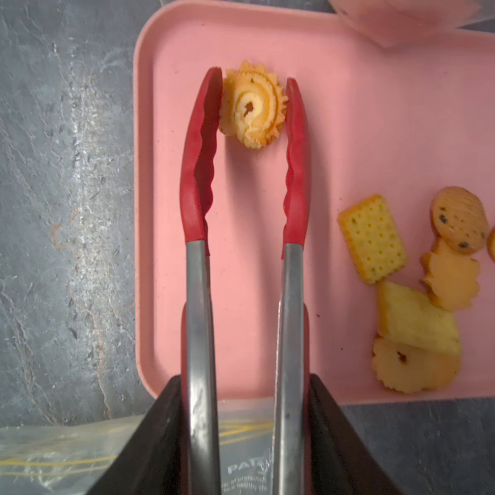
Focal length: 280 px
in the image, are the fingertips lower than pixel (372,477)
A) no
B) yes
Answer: A
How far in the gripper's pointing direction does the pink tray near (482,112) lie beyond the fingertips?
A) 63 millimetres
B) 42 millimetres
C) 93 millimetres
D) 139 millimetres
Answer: D
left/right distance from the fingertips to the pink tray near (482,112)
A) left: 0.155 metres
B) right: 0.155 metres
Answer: B
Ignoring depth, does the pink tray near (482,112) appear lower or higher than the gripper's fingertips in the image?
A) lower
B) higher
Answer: B
